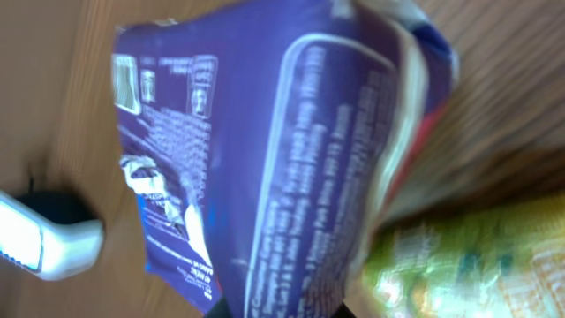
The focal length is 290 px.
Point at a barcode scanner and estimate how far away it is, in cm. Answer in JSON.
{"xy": [51, 230], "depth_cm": 34.9}
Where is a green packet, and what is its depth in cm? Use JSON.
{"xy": [473, 264], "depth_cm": 14.2}
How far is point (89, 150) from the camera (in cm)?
36.5
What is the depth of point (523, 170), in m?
0.157
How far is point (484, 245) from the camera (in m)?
0.142
